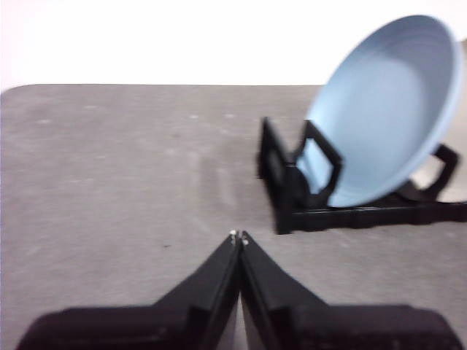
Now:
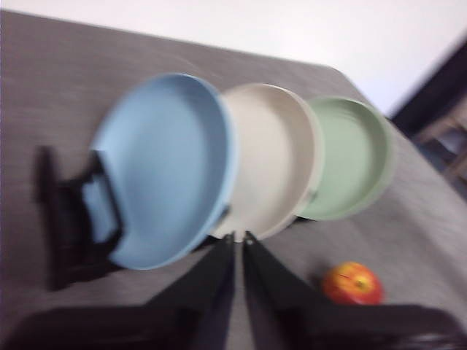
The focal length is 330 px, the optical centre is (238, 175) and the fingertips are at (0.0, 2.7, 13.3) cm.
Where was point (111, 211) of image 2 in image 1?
[325, 160]
